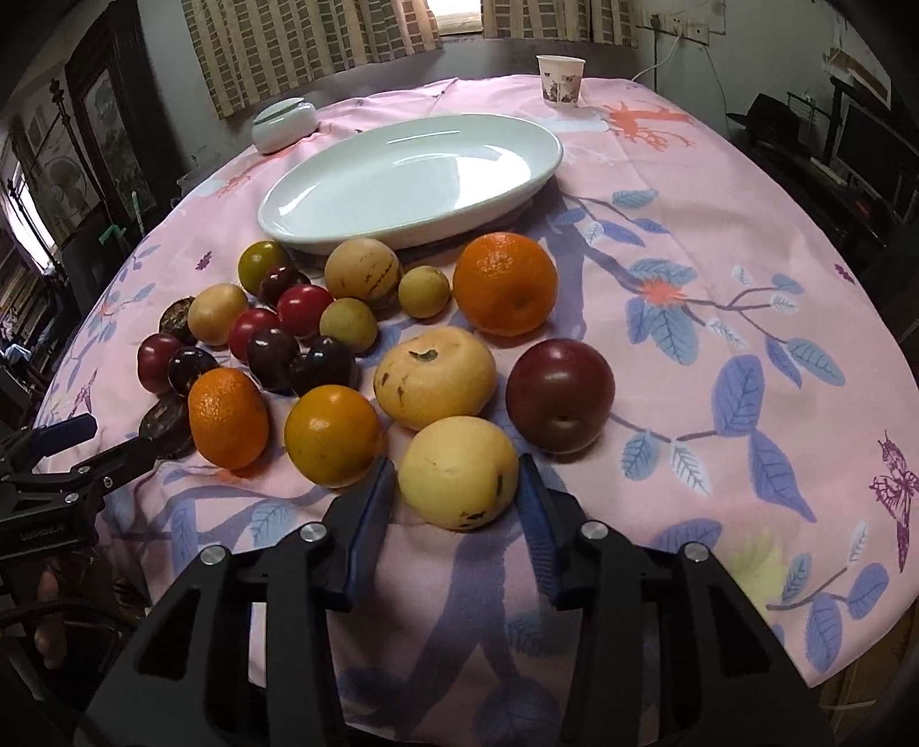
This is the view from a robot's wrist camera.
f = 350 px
### is the pale yellow fruit at column 458, row 470 thinner than 5 cm across
Format: JSON
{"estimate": true}

### please estimate depth for the pale yellow fruit at column 458, row 470
Give it in cm. A rough figure will do. Format: JSON
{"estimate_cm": 10}

